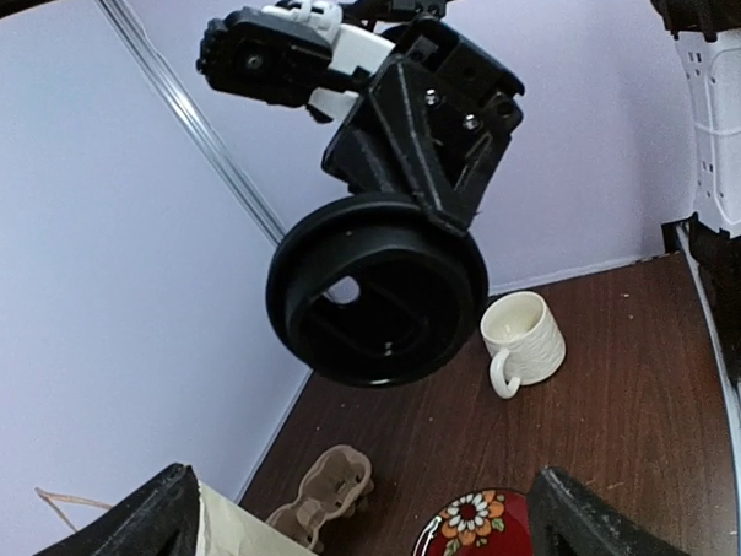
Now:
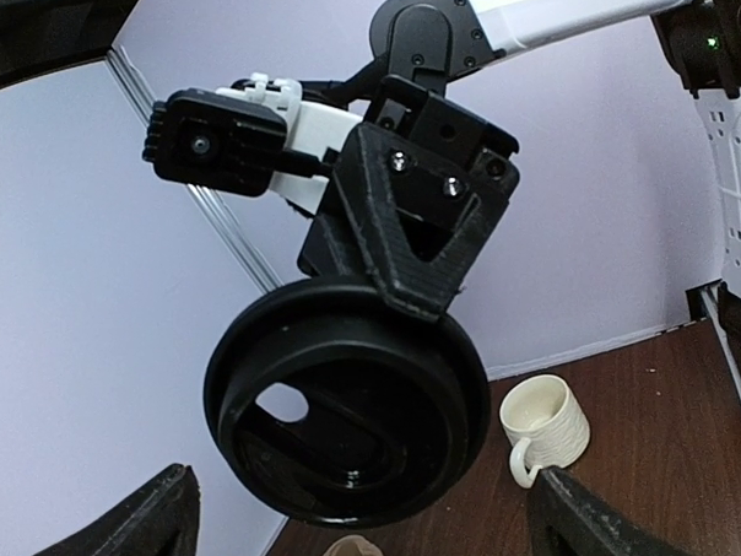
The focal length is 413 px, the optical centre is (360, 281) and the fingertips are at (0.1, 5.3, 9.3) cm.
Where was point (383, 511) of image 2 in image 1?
[407, 372]
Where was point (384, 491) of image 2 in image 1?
[408, 358]
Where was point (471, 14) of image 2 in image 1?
out of view
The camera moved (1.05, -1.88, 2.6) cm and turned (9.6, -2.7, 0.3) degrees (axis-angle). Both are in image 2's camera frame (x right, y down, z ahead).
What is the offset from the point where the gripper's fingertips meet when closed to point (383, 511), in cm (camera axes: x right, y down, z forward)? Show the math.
Match in image 1: (407, 372)
Lens distortion: too large to triangulate
Depth ≈ 11.7 cm
Right of the camera ≈ 0.7 cm
Down from the camera ≈ 7.3 cm
Offset = (right, down, depth) − fingertips = (0.7, 7.3, 11.7) − (0.1, 5.3, 9.3) = (0.6, 2.0, 2.4) cm
Between the fingers? no
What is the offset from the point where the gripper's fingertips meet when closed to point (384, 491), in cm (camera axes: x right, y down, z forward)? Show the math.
Match in image 1: (408, 358)
Lens distortion: too large to triangulate
Depth ≈ 11.5 cm
Right of the camera ≈ 0.7 cm
Down from the camera ≈ 6.4 cm
Offset = (right, down, depth) − fingertips = (0.7, 6.4, 11.5) − (0.1, 5.3, 9.3) = (0.6, 1.1, 2.2) cm
Between the fingers? no
